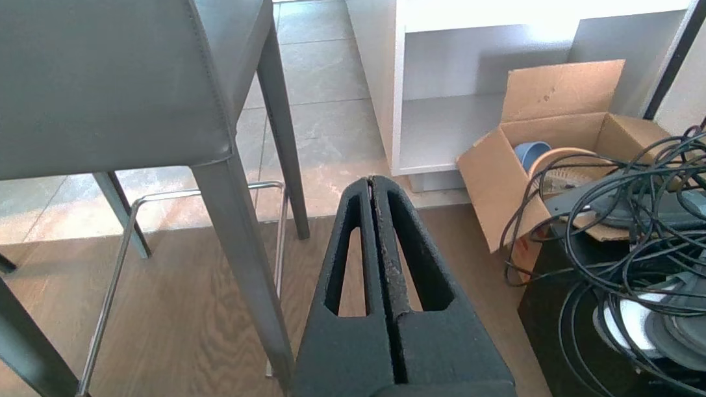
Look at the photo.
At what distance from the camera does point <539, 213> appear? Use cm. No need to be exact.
Around 71 cm.
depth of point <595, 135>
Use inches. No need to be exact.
Around 38 in.
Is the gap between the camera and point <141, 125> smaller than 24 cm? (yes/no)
No.
